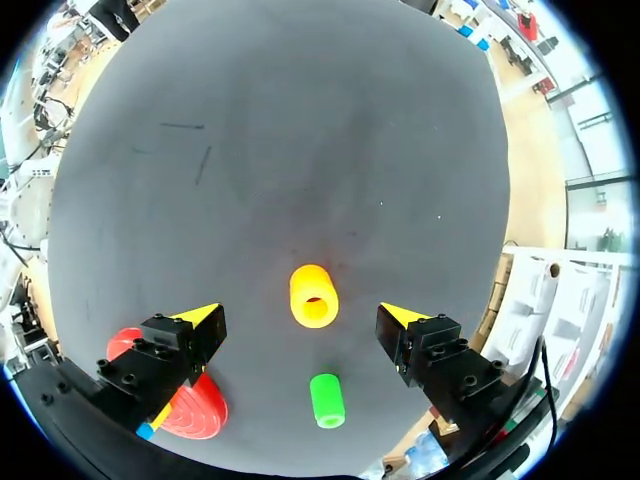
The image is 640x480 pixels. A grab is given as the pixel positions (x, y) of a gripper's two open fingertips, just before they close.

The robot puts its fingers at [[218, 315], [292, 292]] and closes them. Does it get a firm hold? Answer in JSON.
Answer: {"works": false, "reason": "finger_hits_object"}

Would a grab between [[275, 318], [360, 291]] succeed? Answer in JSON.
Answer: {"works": true}

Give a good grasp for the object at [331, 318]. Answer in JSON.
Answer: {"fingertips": [[278, 294], [348, 286]]}

